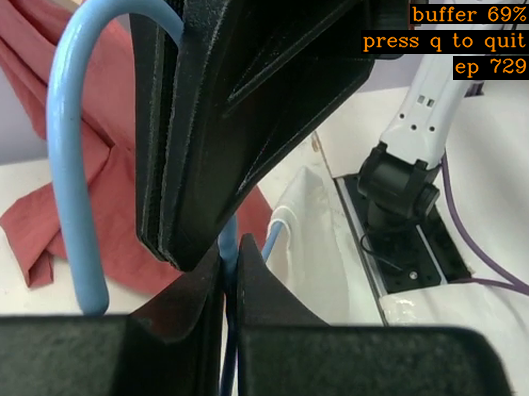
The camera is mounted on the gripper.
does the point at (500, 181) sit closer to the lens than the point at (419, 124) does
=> nope
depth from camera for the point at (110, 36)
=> 32.1 centimeters
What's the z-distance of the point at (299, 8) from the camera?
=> 10.2 centimeters
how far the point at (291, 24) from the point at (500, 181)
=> 63.6 centimeters
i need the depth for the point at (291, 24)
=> 9.9 centimeters
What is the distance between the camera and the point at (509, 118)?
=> 72.2 centimeters
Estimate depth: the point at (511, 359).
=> 46.6 centimeters
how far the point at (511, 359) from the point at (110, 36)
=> 52.1 centimeters
